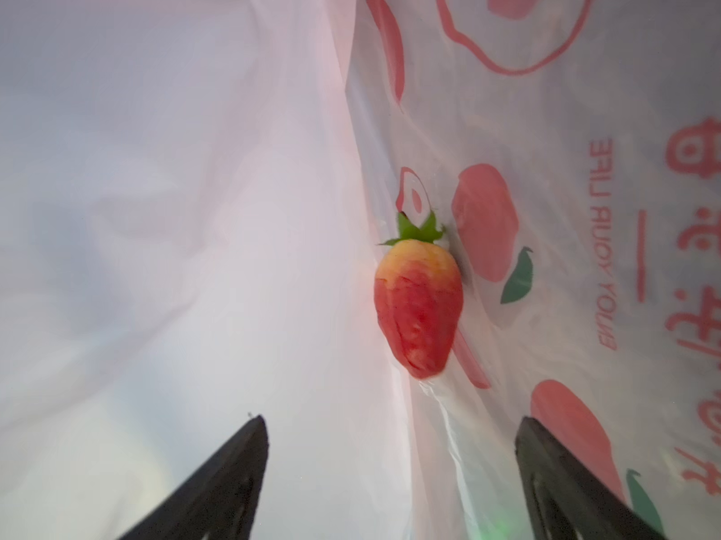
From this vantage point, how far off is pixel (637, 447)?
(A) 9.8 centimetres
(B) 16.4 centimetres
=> A
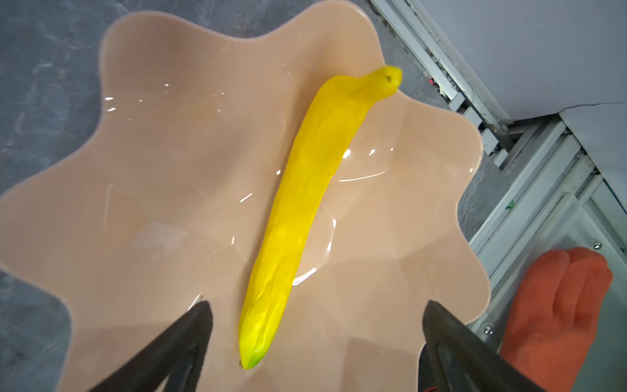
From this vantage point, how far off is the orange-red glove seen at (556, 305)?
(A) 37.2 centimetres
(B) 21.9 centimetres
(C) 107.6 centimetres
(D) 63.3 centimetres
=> B
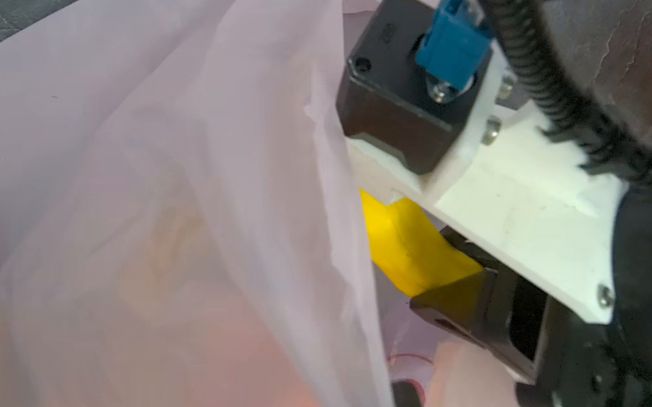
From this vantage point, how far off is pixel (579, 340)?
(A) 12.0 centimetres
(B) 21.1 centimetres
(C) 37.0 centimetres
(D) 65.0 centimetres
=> A
